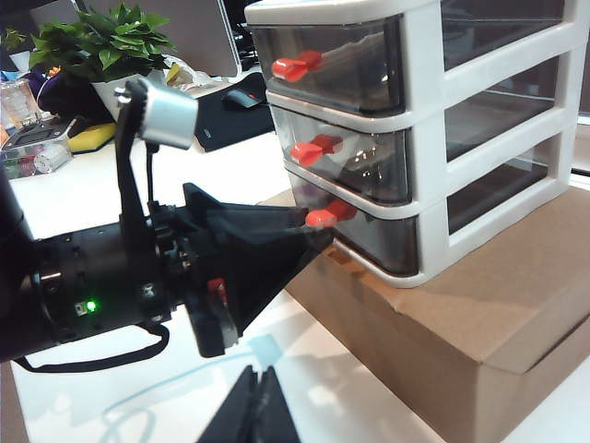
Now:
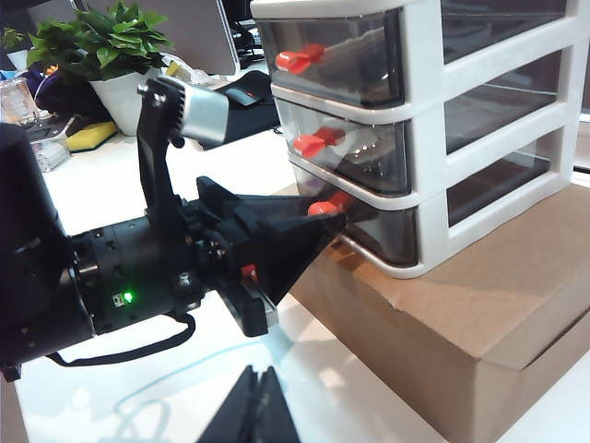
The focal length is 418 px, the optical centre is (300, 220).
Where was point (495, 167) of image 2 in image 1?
[495, 174]
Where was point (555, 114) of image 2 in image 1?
[553, 120]
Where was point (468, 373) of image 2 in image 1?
[470, 376]
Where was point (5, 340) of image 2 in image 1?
moved
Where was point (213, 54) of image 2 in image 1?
[215, 56]
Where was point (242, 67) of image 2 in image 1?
[244, 69]
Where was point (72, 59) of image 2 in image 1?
[74, 60]
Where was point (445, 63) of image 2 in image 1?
[446, 70]
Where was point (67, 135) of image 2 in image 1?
[69, 136]
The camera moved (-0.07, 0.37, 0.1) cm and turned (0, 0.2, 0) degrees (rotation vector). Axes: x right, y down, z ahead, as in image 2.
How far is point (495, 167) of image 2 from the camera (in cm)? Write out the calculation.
Match in image 1: (495, 174)
Lens distortion: small
Corrected for the turn = (495, 174) rotated by (0, -0.2, 0) degrees = (493, 174)
Shift in y = 174 - 167 = 7 px, too small to triangulate
Depth ~ 27.6 cm
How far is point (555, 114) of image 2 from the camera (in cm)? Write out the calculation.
Match in image 1: (553, 120)
Lens distortion: small
Corrected for the turn = (553, 120) rotated by (0, -0.2, 0) degrees = (551, 120)
Shift in y = 120 - 114 = 6 px, too small to triangulate
Depth ~ 25.9 cm
